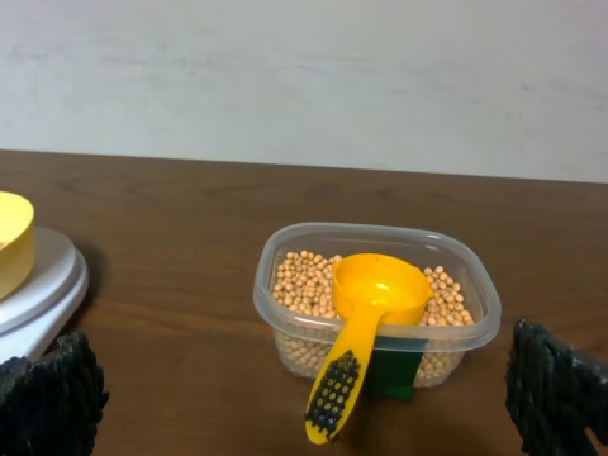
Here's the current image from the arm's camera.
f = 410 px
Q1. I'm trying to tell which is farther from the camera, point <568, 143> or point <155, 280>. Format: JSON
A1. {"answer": "point <568, 143>"}

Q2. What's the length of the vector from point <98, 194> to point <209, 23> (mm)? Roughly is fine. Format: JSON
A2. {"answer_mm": 261}

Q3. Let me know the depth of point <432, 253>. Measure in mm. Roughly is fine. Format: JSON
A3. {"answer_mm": 327}

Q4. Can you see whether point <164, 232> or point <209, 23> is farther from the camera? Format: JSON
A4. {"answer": "point <209, 23>"}

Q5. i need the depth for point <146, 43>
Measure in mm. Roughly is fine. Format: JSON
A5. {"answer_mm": 533}

